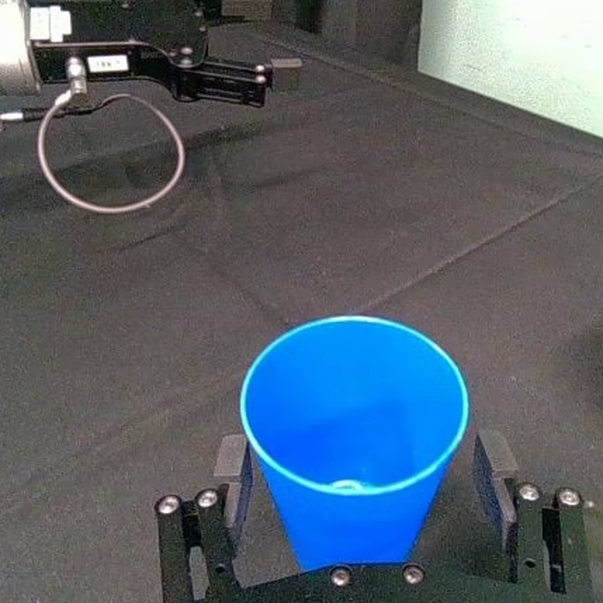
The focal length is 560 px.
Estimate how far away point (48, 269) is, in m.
0.343
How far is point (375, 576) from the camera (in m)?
0.119
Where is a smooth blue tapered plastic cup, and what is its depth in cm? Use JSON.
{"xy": [354, 405], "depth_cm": 20.0}
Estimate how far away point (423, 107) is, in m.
0.538
